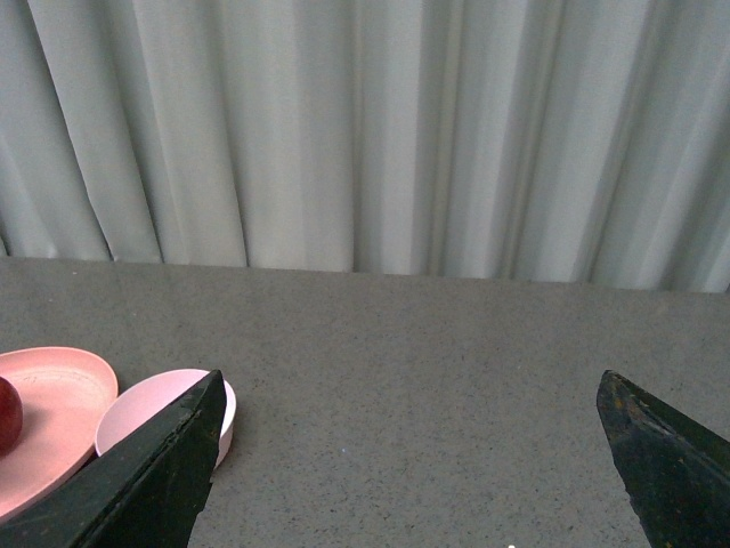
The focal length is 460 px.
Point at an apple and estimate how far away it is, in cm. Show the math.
Pixel: (11, 408)
Endpoints: (11, 385), (11, 448)
Size in the image = 448 - 385 = 63 px
Actual size ≈ 5.8 cm
Depth = focal length × actual size / size in the image = 460 × 5.8 / 63 = 42.3 cm
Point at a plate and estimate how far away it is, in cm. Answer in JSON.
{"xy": [66, 387], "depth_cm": 49.8}
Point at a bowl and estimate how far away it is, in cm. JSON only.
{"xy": [157, 391], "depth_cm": 44.9}
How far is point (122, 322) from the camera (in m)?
0.622
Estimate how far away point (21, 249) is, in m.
0.771
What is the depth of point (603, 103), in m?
0.589
